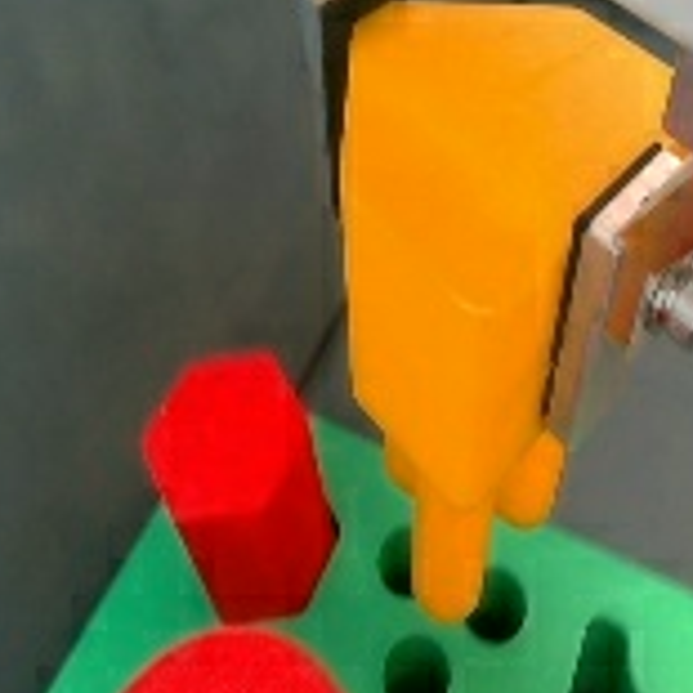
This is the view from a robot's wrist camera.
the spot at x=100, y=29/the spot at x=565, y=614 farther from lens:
the spot at x=100, y=29
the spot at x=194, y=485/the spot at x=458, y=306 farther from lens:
the spot at x=194, y=485
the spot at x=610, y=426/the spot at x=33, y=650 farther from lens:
the spot at x=610, y=426
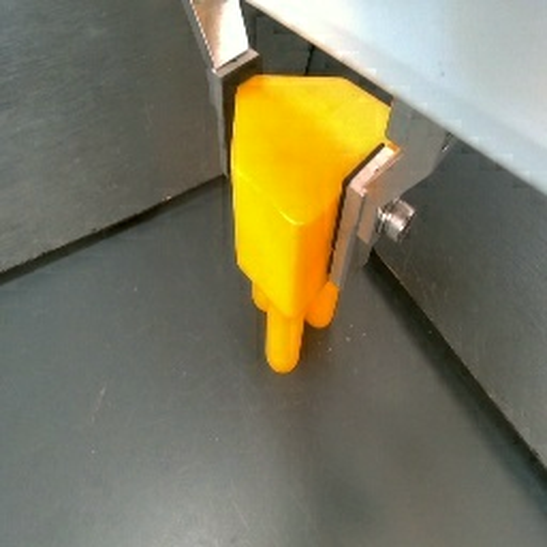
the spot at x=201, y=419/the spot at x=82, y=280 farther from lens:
the spot at x=82, y=280
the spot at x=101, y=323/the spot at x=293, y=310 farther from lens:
the spot at x=101, y=323
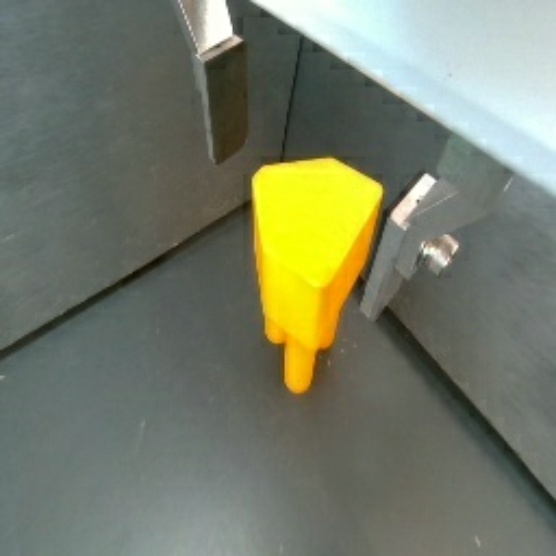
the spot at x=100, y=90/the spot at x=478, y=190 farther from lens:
the spot at x=100, y=90
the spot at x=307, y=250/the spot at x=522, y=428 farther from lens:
the spot at x=522, y=428
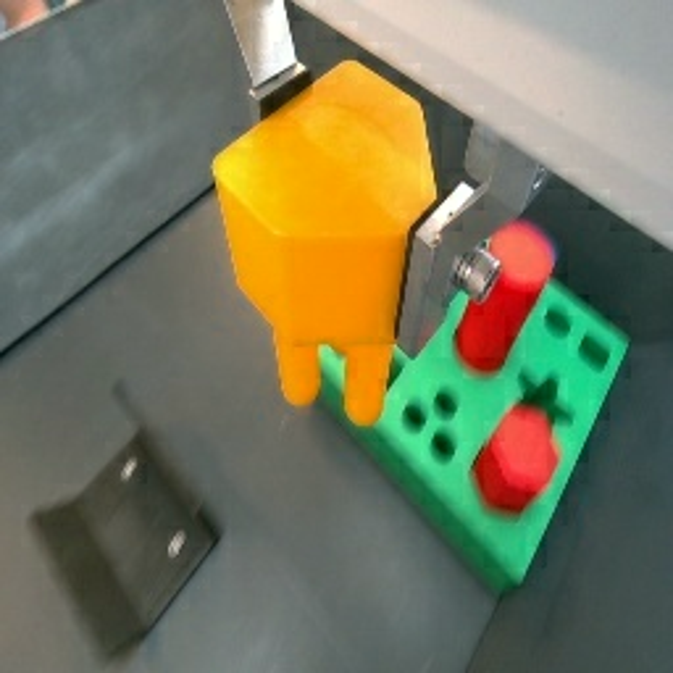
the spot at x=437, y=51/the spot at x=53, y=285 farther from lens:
the spot at x=53, y=285
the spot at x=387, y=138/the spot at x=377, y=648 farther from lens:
the spot at x=377, y=648
